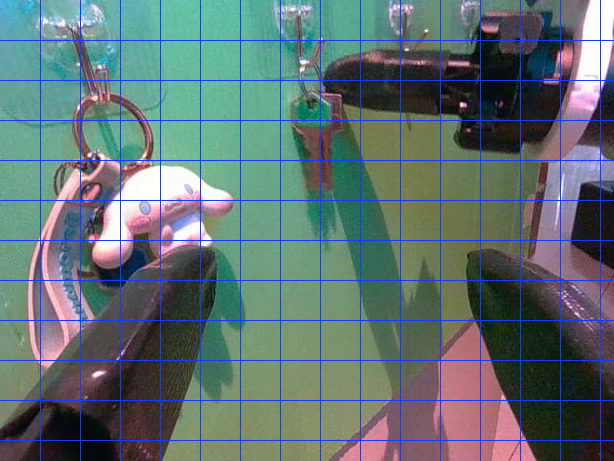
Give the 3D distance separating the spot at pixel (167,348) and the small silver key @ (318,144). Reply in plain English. About 0.150 meters, straight-line.
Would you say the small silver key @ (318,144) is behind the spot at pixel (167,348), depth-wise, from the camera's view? yes
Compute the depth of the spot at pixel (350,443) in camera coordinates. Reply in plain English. Maybe 0.299 meters.
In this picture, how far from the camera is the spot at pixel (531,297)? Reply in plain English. Maybe 0.077 meters.
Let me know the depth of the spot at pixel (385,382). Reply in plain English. I'd estimate 0.320 meters.
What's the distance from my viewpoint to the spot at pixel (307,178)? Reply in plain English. Roughly 0.217 meters from the viewpoint.
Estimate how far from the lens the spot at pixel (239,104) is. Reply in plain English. The camera is 0.178 meters from the spot at pixel (239,104).
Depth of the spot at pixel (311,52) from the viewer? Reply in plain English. Somewhere near 0.200 meters.
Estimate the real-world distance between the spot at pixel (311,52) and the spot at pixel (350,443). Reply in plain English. approx 0.276 meters
